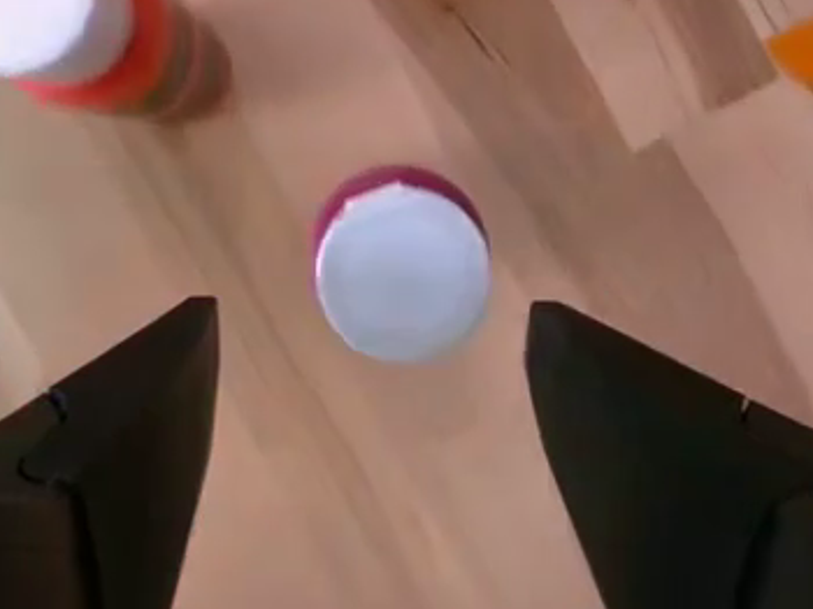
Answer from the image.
When pixel columns are numbered from the right, which object has the smaller column index, the white cap at (403, 266) or the red bottle at (66, 8)?
the white cap
To shift a digital zoom from framing the white cap at (403, 266) to framing the red bottle at (66, 8), which horizontal direction must the view pan in the image, right or left?
left
